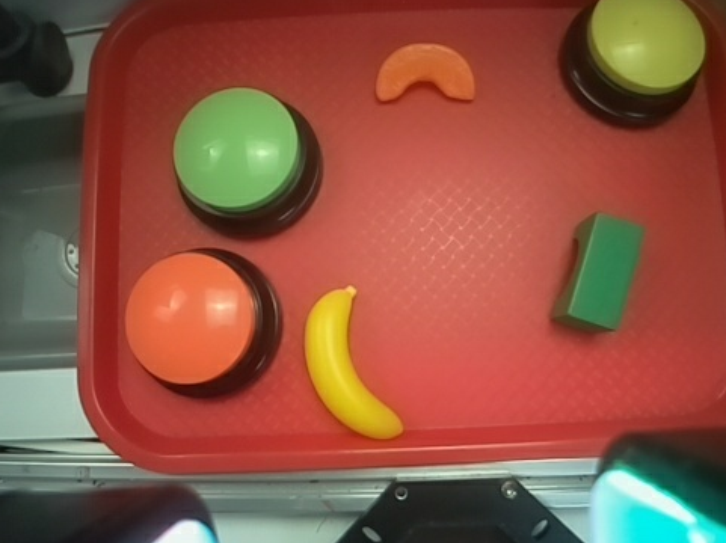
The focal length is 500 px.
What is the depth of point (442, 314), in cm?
29.2
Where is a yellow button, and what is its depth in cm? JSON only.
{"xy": [648, 42], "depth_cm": 27.8}
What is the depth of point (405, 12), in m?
0.306
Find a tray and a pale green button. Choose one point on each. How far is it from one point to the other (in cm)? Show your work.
Tray: at (450, 207), depth ≈ 29.7 cm
Pale green button: at (239, 141), depth ≈ 26.5 cm
Difference in the image plane ≈ 12.0 cm
Depth difference = 29.7 - 26.5 = 3.2 cm
Distance = √(difference in the image plane² + depth difference²) = √(12.0² + 3.2²) = 12.4 cm
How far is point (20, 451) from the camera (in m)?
0.298
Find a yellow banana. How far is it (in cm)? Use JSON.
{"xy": [338, 385], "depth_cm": 27.1}
